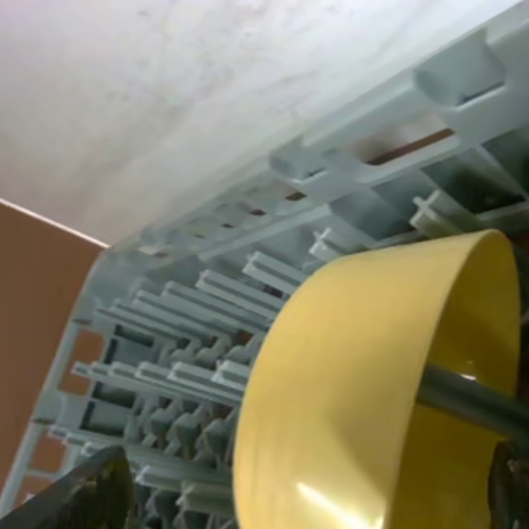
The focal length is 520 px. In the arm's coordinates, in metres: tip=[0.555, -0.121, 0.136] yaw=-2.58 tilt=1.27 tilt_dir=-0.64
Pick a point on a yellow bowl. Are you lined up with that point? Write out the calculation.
Yellow bowl: pixel (346, 431)
Where the gripper would land if it went straight down: (373, 489)
Error right in the picture ~ -0.005 m
Error up in the picture ~ 0.013 m
Picture right, in the arm's axes = (cos(yaw), sin(yaw)) = (cos(-2.58), sin(-2.58)) = (-0.846, -0.533)
Picture up, in the arm's axes = (-sin(yaw), cos(yaw)) = (0.533, -0.846)
Move = error right * picture right + error up * picture up = -0.005 * (-0.846, -0.533) + 0.013 * (0.533, -0.846) = (0.011, -0.008) m
Target = tip + move = (0.555, -0.121) + (0.011, -0.008) = (0.566, -0.129) m
Length of the move = sqrt(0.011**2 + (-0.008)**2) = 0.014 m
Lined up (within 0.02 m)? 0.014 < 0.02, so yes
